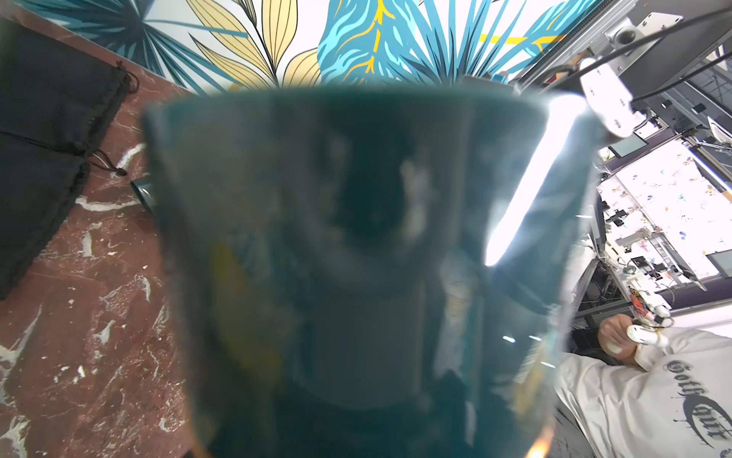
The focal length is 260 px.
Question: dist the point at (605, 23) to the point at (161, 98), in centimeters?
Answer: 90.4

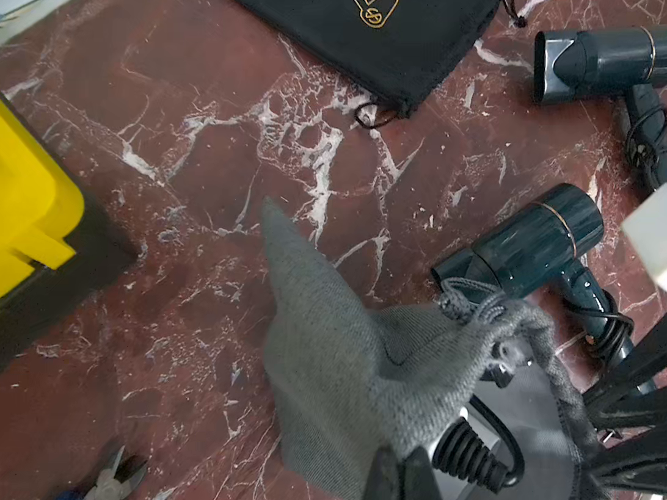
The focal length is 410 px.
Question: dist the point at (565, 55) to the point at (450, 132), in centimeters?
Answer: 14.0

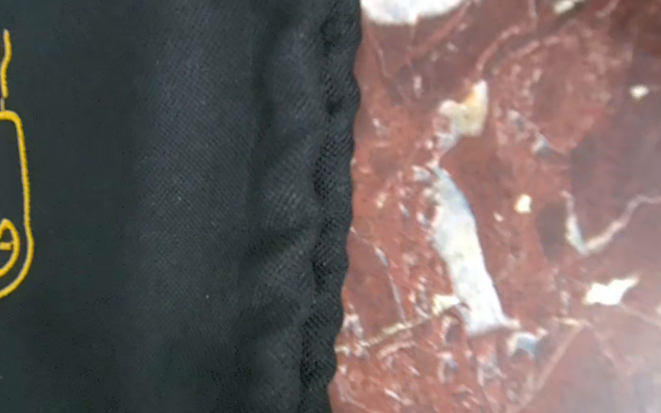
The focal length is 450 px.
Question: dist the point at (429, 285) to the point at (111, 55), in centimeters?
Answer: 9.1

